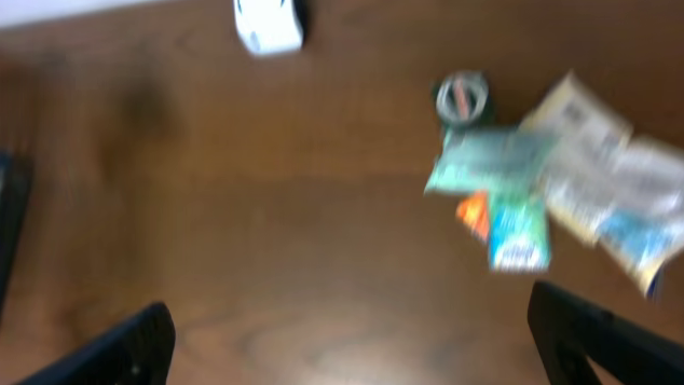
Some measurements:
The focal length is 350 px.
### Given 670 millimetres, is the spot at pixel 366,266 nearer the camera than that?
Yes.

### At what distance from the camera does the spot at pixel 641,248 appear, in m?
0.303 metres.

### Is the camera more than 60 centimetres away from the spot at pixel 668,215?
No.

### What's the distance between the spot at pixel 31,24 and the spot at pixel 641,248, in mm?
1075 millimetres.

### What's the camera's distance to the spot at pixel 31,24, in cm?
71.8 centimetres.

